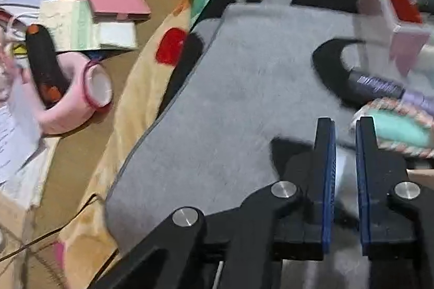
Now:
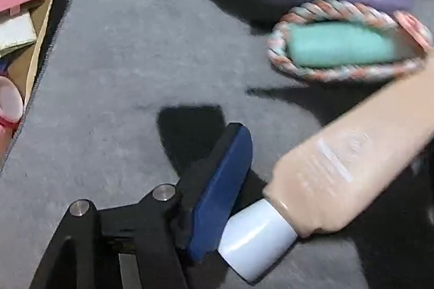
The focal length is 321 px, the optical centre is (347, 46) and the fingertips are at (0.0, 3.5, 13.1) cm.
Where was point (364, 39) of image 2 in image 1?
[412, 129]
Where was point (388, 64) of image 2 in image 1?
[422, 148]
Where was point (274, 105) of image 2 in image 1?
[346, 153]
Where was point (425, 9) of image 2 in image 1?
out of view
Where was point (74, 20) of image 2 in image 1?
[213, 60]
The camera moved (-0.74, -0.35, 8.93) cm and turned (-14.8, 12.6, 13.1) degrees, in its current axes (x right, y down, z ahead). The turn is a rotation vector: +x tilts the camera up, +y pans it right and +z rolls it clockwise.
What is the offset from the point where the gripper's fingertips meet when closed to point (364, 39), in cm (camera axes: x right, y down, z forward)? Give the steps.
Match in image 1: (412, 129)
Lens distortion: too large to triangulate
Depth by eye ≈ 14.4 cm
Right of the camera = (x - centre x) × depth / focal length = (364 - 347) × 14.4 / 321 = 0.8 cm
Down from the camera = (y - centre y) × depth / focal length = (39 - 46) × 14.4 / 321 = -0.3 cm
Offset = (right, down, depth) - fingertips = (0.8, -0.3, 14.4) - (0.0, 3.5, 13.1) = (0.8, -3.8, 1.3) cm
Between the fingers? no
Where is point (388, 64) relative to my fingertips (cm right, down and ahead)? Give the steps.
Match in image 1: (422, 148)
Lens distortion: too large to triangulate
Depth by eye ≈ 14.5 cm
Right of the camera = (x - centre x) × depth / focal length = (388 - 347) × 14.5 / 321 = 1.9 cm
Down from the camera = (y - centre y) × depth / focal length = (64 - 46) × 14.5 / 321 = 0.8 cm
Offset = (right, down, depth) - fingertips = (1.9, 0.8, 14.5) - (0.0, 3.5, 13.1) = (1.9, -2.7, 1.4) cm
Between the fingers? no
